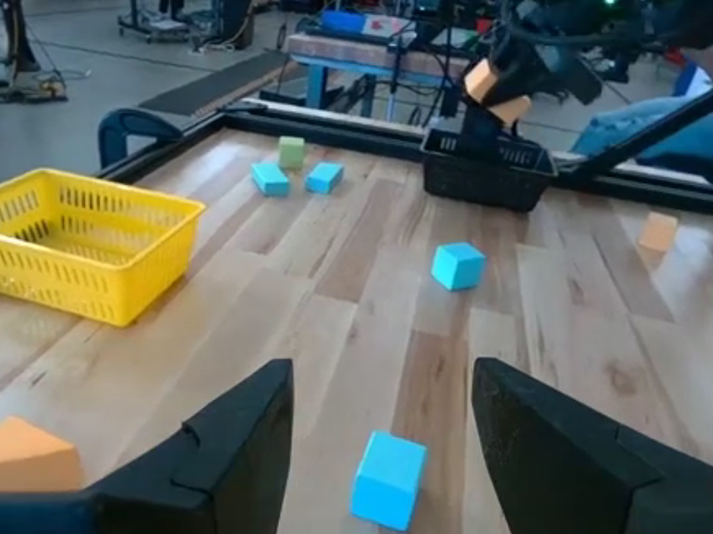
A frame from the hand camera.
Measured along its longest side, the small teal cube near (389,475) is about 0.041 metres.
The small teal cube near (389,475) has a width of 0.029 metres.
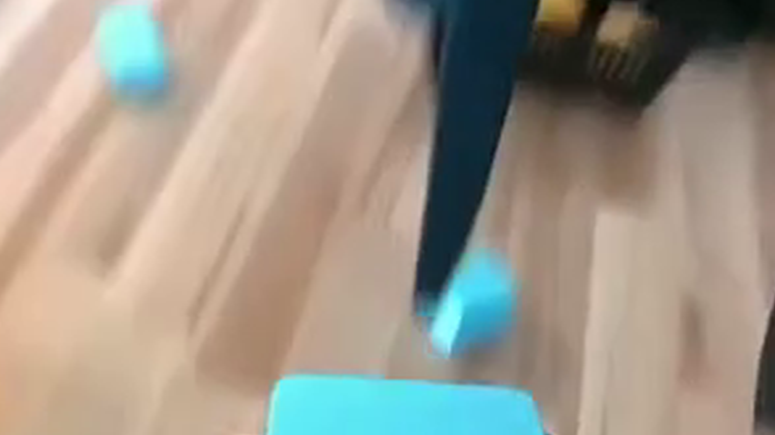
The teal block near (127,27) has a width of 0.041 metres.
